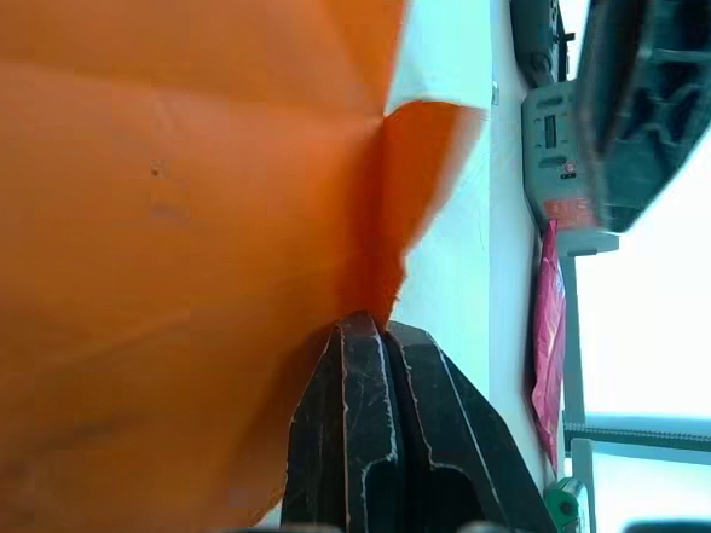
Q1. For the log: distance between the surface at (17, 432) and the surface at (389, 371)?
A1. around 6 centimetres

Q2. Which of the two, the surface at (531, 339) or the surface at (350, 428), is further from the camera?
A2. the surface at (531, 339)

Q3. Which is at a greater distance from the camera, the surface at (295, 243) or the surface at (17, 432)?
A3. the surface at (295, 243)

Q4. Which is more close to camera, the surface at (389, 371) or the surface at (335, 138)?
A4. the surface at (389, 371)

Q5. Is the separation between the surface at (152, 316) and the camera under 14 centimetres?
A5. yes

